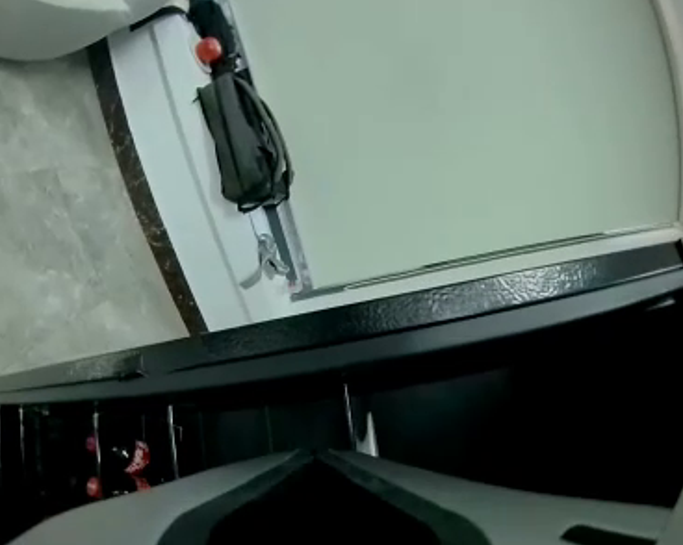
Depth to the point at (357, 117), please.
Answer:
It's roughly 969 millimeters from the lens.
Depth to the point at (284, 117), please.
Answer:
It's roughly 967 millimeters from the lens.
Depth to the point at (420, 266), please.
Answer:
It's roughly 1135 millimeters from the lens.
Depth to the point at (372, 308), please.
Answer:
It's roughly 147 millimeters from the lens.
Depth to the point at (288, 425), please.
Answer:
It's roughly 370 millimeters from the lens.
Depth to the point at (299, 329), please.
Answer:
It's roughly 148 millimeters from the lens.
